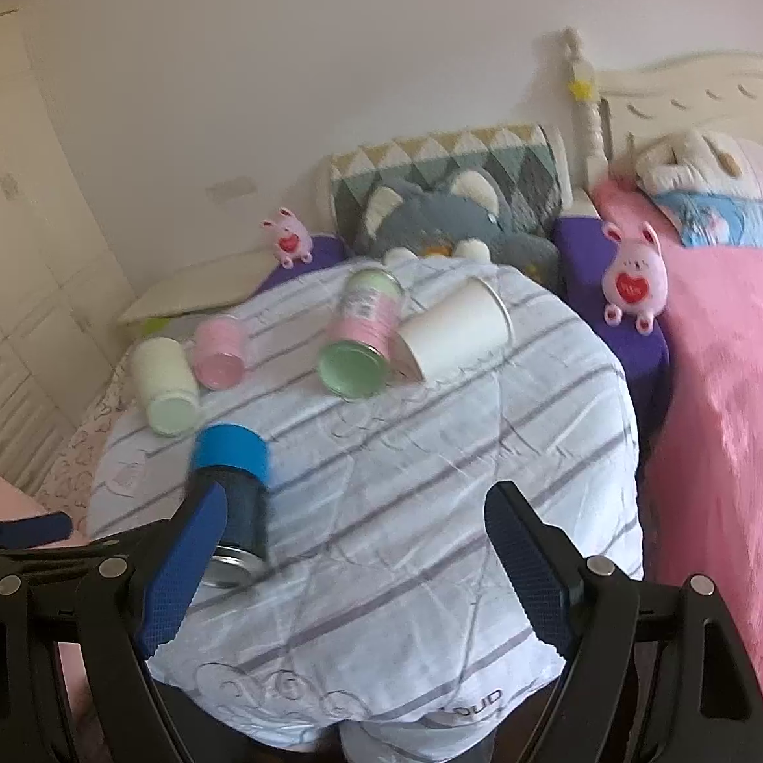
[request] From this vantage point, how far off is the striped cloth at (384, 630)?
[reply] 20.1 cm
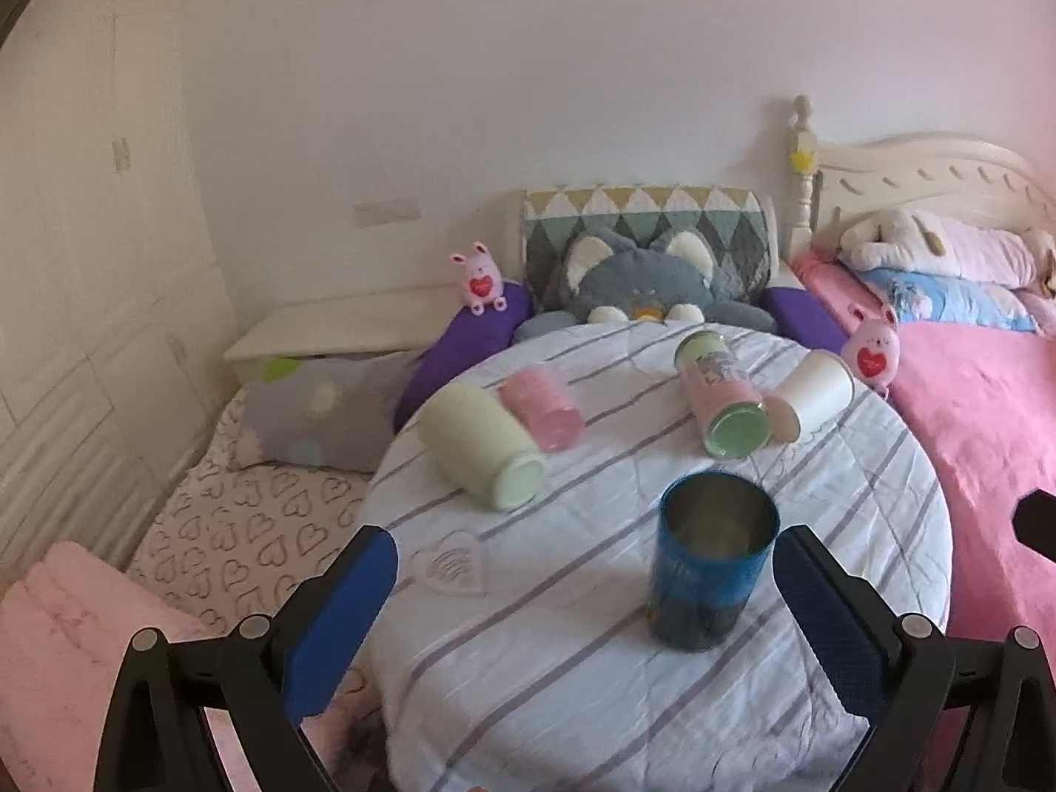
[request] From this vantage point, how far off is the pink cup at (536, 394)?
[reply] 42.1 cm
